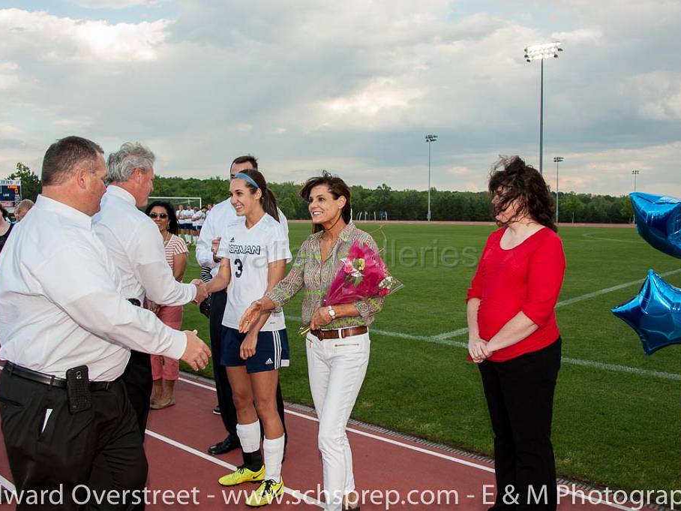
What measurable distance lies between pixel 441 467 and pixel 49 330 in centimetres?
322

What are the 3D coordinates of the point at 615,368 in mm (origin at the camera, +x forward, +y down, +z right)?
(7496, 1423, 3475)

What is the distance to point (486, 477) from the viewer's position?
14.7ft

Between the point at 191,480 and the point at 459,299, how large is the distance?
939cm

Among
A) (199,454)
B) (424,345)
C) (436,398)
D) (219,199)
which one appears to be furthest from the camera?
(219,199)

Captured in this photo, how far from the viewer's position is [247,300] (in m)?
4.15

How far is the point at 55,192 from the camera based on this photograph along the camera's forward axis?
8.80ft

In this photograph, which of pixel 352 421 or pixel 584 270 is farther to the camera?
pixel 584 270

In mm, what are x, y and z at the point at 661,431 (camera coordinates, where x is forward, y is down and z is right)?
(5389, 1594, 2911)

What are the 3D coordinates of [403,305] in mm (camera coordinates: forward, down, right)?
(12381, 1041, 1329)

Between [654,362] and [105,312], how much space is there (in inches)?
294

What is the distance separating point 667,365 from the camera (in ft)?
25.0

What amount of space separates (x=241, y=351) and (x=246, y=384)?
0.42 metres

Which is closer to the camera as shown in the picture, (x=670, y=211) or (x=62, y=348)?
(x=62, y=348)

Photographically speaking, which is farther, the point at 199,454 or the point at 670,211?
the point at 199,454

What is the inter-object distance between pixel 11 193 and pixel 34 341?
3460 centimetres

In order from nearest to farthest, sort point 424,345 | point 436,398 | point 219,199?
point 436,398 → point 424,345 → point 219,199

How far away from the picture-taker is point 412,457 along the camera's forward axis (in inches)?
191

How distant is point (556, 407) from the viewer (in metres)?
6.03

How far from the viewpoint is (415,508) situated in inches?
159

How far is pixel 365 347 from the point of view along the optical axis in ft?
12.0

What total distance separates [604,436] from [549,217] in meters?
2.90

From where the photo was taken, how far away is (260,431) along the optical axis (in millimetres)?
4627
